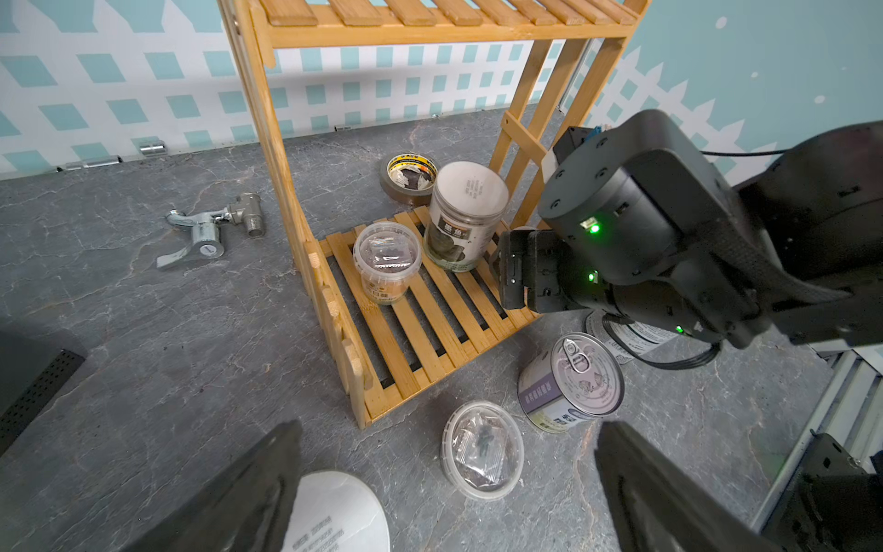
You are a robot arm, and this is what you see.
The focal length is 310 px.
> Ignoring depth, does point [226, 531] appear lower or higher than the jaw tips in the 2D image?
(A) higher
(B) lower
B
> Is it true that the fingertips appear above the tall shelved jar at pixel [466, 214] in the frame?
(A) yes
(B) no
B
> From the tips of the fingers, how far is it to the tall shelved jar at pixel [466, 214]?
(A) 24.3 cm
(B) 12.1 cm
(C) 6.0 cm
A
